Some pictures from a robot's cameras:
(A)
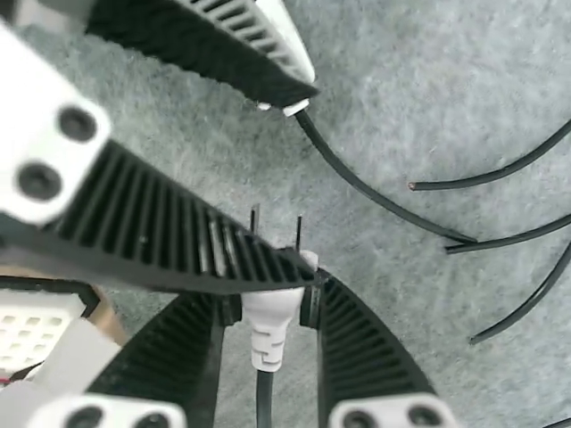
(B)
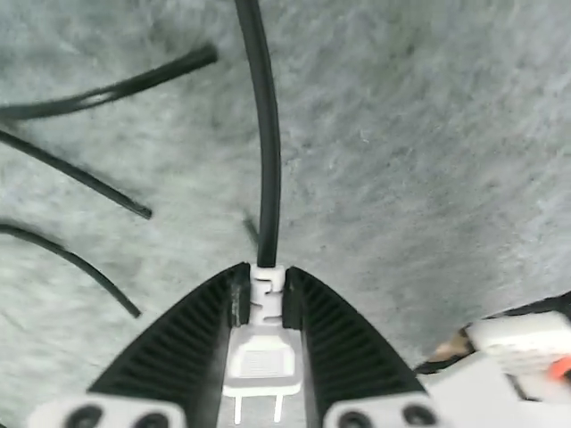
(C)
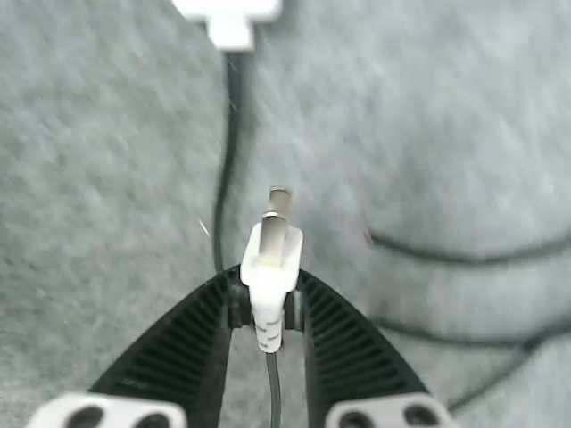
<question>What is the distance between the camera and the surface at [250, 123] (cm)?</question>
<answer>Roughly 13.9 cm</answer>
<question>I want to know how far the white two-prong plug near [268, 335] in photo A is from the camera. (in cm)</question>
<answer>Roughly 12.9 cm</answer>
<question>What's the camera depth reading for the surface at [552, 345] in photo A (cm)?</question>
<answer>Roughly 28.0 cm</answer>
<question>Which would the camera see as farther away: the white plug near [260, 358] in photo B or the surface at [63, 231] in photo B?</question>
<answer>The surface at [63, 231] in photo B</answer>
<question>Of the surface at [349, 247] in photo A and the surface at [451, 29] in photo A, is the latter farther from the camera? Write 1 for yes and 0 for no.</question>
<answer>0</answer>
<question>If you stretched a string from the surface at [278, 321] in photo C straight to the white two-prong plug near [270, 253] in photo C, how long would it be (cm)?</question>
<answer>Roughly 2.4 cm</answer>
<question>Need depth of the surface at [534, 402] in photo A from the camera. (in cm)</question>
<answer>Roughly 29.8 cm</answer>
